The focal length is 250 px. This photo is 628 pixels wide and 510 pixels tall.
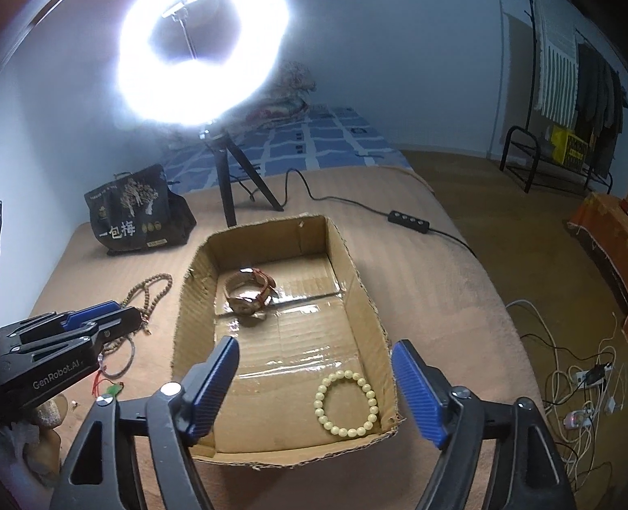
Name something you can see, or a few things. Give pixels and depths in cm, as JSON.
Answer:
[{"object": "box", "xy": [366, 329], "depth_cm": 22.0}]

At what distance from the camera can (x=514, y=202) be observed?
106.4 centimetres

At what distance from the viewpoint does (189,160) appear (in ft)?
2.751

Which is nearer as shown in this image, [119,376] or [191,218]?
[119,376]

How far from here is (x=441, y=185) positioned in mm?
1200

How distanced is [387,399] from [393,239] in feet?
0.829

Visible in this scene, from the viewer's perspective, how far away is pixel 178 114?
11.51 inches

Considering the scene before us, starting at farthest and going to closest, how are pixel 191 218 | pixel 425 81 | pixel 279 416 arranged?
pixel 425 81, pixel 191 218, pixel 279 416

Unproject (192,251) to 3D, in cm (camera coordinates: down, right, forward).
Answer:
(-0.9, -21.0, 39.5)

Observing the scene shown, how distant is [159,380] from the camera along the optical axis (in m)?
0.223

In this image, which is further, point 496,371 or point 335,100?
point 335,100

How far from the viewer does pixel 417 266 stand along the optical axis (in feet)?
1.061

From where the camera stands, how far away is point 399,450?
0.162 m

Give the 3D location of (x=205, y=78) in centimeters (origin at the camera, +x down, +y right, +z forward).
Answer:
(-25.1, -15.0, 26.2)

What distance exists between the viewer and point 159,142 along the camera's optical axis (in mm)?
981

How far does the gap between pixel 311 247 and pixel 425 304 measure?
0.167 meters

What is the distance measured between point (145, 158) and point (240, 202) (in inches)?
32.17

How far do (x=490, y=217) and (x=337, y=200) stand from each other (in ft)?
3.130
